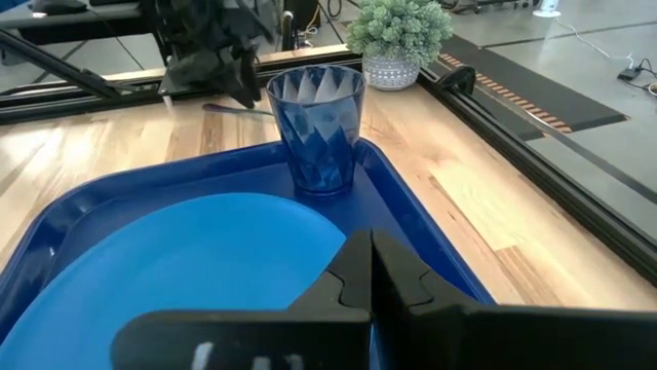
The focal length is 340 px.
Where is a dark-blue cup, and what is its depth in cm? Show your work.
Location: (315, 93)
Edges: (316, 66), (316, 194)
Size in the image = 194 - 66 = 128 px
True size ~ 12.7 cm
Depth = focal length * true size / size in the image = 340 * 12.7 / 128 = 33.7 cm
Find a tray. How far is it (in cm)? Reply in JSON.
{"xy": [108, 201], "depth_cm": 35.6}
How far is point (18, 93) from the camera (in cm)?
55.3
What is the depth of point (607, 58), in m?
2.571
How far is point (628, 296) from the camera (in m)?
0.250
